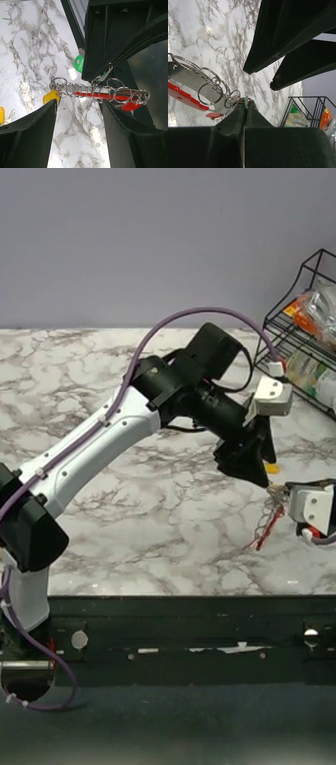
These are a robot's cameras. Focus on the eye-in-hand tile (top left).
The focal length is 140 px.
Operator: Exercise: find the lateral displacement from the fingertips to the loose key near column 0, row 115.
Robot: left: 224 millimetres
